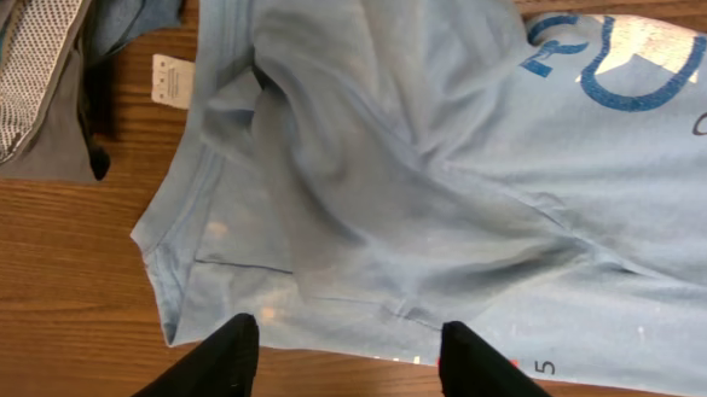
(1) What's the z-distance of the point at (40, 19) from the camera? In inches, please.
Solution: 5.9
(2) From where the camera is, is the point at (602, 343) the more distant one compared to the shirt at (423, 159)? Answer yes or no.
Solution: yes
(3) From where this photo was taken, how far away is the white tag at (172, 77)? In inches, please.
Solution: 8.4
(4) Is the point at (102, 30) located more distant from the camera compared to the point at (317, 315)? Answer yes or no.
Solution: no
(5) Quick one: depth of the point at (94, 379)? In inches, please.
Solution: 12.6
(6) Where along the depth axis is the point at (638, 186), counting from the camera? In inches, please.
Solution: 8.7
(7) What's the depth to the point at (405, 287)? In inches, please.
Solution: 10.3
